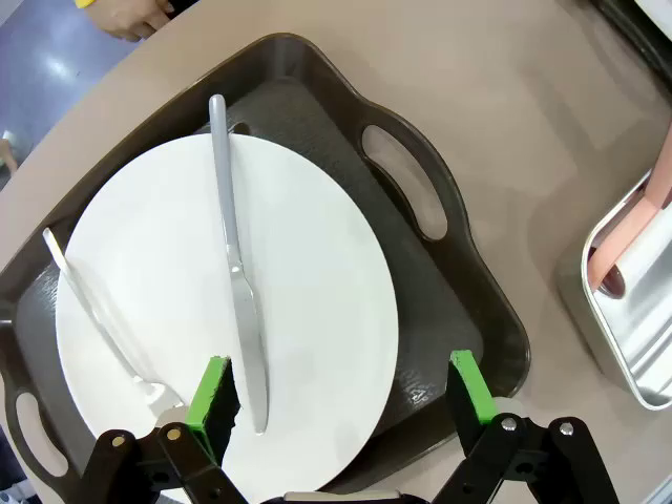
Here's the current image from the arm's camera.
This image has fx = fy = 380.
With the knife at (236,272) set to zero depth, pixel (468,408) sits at -12.9 centimetres.
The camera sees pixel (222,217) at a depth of 23.8 centimetres.
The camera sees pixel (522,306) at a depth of 22.7 centimetres.
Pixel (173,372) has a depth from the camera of 23.8 centimetres.
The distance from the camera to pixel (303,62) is 24.5 centimetres.
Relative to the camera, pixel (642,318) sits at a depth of 21.2 centimetres.
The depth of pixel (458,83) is 24.8 centimetres.
